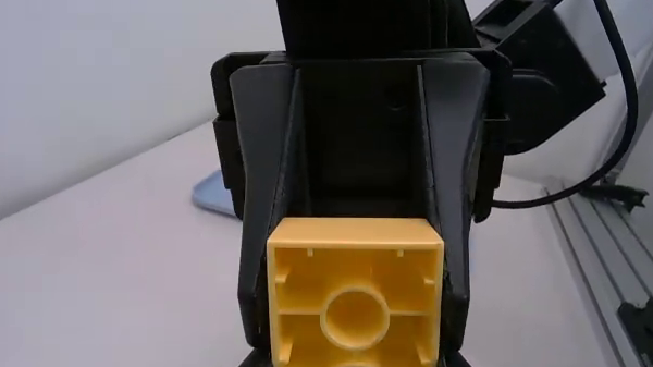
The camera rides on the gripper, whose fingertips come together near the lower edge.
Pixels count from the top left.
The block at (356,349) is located two centimetres from the end effector's fingertips.
